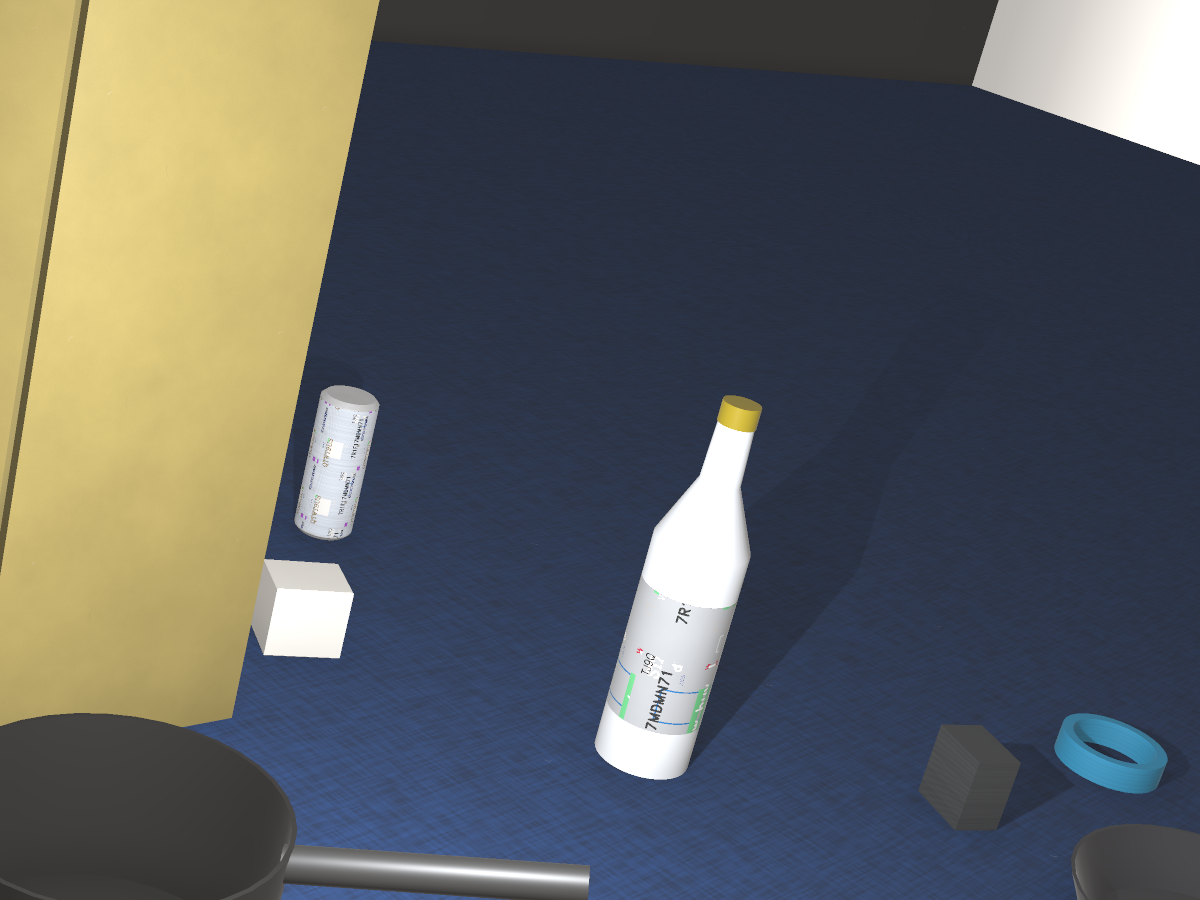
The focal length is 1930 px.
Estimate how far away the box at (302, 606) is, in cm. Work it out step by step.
Actual size ≈ 7.5 cm
Opposite edges: (299, 656), (305, 562)
Size in the image = sqrt((305 - 299)^2 + (656 - 562)^2) = 94 px
Depth = focal length * actual size / size in the image = 1930 * 7.5 / 94 = 154.0 cm
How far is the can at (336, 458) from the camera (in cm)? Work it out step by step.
Actual size ≈ 14.0 cm
Opposite edges: (320, 538), (352, 387)
Size in the image = sqrt((352 - 320)^2 + (538 - 387)^2) = 154 px
Depth = focal length * actual size / size in the image = 1930 * 14.0 / 154 = 175.5 cm
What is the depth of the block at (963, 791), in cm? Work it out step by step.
Actual size ≈ 8.3 cm
Opposite edges: (951, 826), (985, 730)
Size in the image = sqrt((985 - 951)^2 + (826 - 730)^2) = 102 px
Depth = focal length * actual size / size in the image = 1930 * 8.3 / 102 = 157.0 cm
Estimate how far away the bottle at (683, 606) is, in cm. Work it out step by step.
Actual size ≈ 30.7 cm
Opposite edges: (636, 775), (743, 397)
Size in the image = sqrt((743 - 636)^2 + (775 - 397)^2) = 393 px
Depth = focal length * actual size / size in the image = 1930 * 30.7 / 393 = 150.8 cm
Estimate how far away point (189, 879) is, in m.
1.19
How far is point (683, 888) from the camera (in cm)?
135.6
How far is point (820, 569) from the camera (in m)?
1.99
